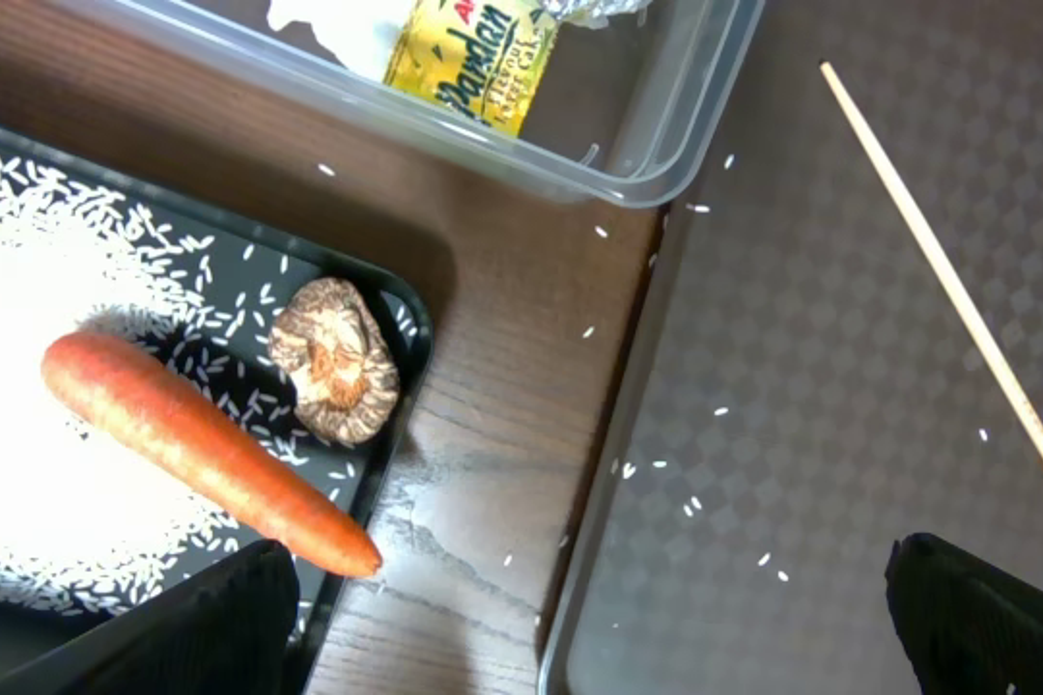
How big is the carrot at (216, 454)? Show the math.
True size: about 13.3 cm
Endpoints: (53, 345), (380, 563)
Apparent size = sqrt((380 - 53)^2 + (563 - 345)^2) = 393 px
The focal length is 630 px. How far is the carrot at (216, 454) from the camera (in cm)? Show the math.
Distance = focal length * true size / apparent size = 630 * 13.3 / 393 = 21.3 cm
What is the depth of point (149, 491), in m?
0.24
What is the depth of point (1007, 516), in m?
0.33
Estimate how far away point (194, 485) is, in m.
0.21
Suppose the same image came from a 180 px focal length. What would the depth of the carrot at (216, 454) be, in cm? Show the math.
Distance = focal length * true size / apparent size = 180 * 13.3 / 393 = 6.1 cm
